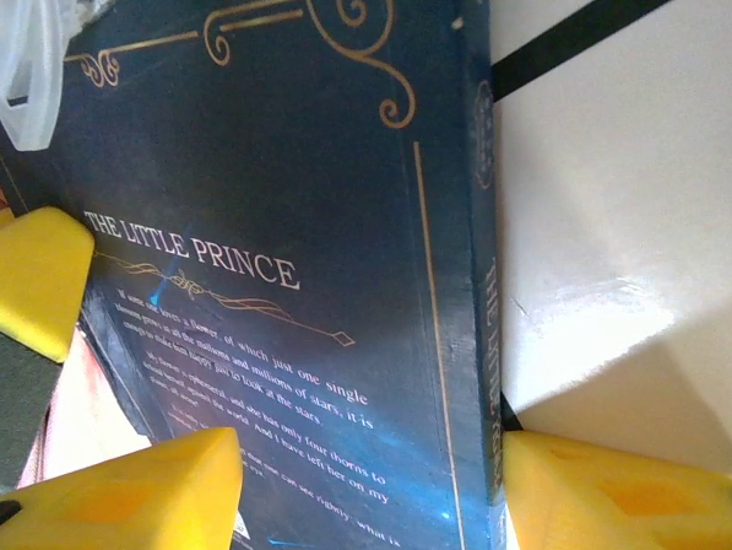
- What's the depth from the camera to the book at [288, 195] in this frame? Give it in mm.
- 78 millimetres.
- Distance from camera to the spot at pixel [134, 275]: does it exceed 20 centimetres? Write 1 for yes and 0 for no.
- 0
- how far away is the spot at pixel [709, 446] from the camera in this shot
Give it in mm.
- 65 millimetres.
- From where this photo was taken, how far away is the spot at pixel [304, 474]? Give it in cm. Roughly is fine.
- 13 centimetres.
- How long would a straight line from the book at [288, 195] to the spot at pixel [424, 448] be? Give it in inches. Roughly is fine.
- 2 inches.
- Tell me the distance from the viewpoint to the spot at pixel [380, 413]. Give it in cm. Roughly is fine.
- 9 centimetres.
